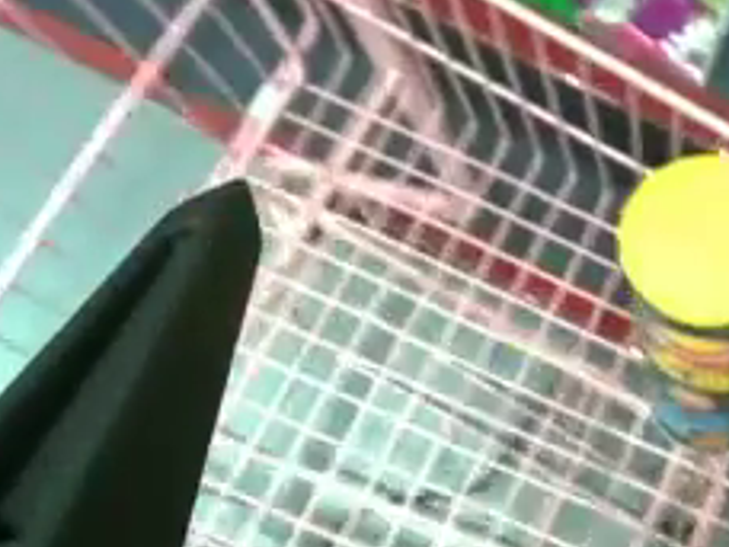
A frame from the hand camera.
1. Less than 33 inches from the camera: is that where the can at <705, 302> is?
yes
2. From the camera's point of view, is pixel <708, 231> more than 30 inches away?
no
3. Check if pixel <123, 225> is closer to camera than pixel <721, 62>.
no
4. I wonder if pixel <20, 443> is further away from the camera than pixel <193, 235>.
no
5. Can you tell if pixel <81, 270> is closer to the camera than pixel <695, 190>?
no
